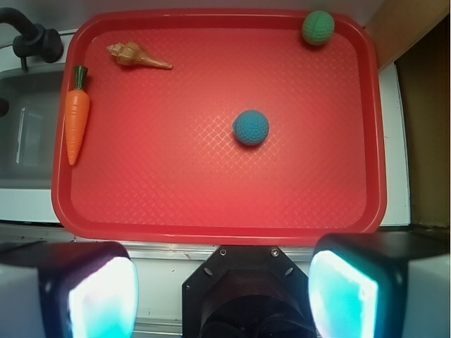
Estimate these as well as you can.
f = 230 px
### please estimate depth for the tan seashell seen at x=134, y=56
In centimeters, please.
approx. 29.7 centimeters

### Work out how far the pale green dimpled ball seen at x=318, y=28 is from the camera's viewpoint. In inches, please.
approx. 11.2 inches

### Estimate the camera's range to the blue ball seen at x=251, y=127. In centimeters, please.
approx. 26.3 centimeters

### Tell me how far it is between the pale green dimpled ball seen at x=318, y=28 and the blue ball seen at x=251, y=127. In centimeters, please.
approx. 16.3 centimeters

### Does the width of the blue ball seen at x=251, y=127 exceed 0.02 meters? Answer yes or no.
yes

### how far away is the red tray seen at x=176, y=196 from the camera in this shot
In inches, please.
approx. 11.4 inches

